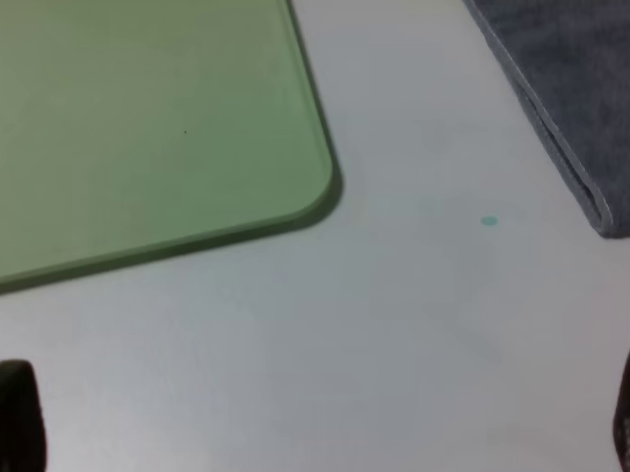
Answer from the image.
Input: farther from camera: the surface at [427, 220] or the surface at [29, 100]?
Output: The surface at [29, 100].
Input: Find the distance between the surface at [450, 278] and the camera. Use inches.
Output: 15.6 in.
Input: distance camera the surface at [591, 1]
Use inches.
Output: 18.5 in.
Input: What's the camera depth reading for the surface at [63, 287] in inches?
Output: 16.2 in.
Input: From the camera's point of view, is the surface at [218, 280] more than 7 in away? True or false?
Output: True.
Input: I want to know how far the surface at [516, 363] is from the camera. Use inches.
Output: 14.6 in.
